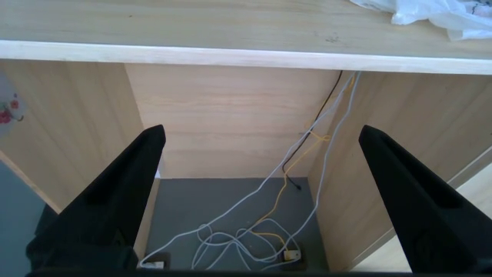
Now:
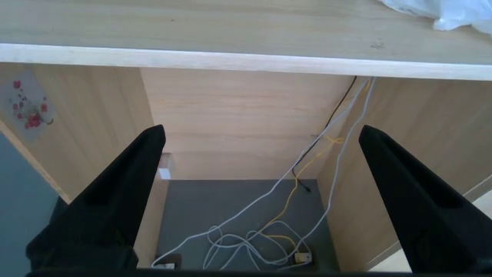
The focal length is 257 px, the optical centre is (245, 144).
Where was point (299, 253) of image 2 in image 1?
[288, 251]
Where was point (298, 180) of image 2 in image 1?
[288, 178]
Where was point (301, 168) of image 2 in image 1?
[289, 165]
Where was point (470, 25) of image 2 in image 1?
[427, 19]
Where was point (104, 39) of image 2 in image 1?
[54, 33]
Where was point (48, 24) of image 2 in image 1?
[1, 18]
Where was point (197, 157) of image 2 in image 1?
[186, 155]
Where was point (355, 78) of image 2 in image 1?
[341, 73]
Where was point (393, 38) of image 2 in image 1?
[349, 31]
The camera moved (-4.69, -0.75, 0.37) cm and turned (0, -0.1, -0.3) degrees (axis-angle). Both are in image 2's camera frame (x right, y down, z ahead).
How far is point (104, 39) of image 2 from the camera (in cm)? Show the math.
Same point in image 1: (54, 33)
Lens distortion: small
Without the rotation = (54, 33) rotated by (0, 0.1, 0.3) degrees = (55, 32)
Parallax in x = 55 − 104 = -49 px
Pixels from centre = 55 − 245 = -190 px
Depth = (focal length × move right − pixels from centre × move ahead) / parallax = (257 × (-4.69) − (-190) × 0.37) / (-49) = (-1205.33 − (-70.3)) / (-49) = -1135.03 / (-49) = 23.2 cm
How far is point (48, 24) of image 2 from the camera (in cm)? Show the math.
Same point in image 1: (1, 18)
Lens distortion: small
Without the rotation = (1, 18) rotated by (0, 0.1, 0.3) degrees = (3, 17)
Parallax in x = 3 − 48 = -45 px
Pixels from centre = 3 − 245 = -242 px
Depth = (focal length × move right − pixels from centre × move ahead) / parallax = (257 × (-4.69) − (-242) × 0.37) / (-45) = (-1205.33 − (-89.54)) / (-45) = -1115.79 / (-45) = 24.8 cm
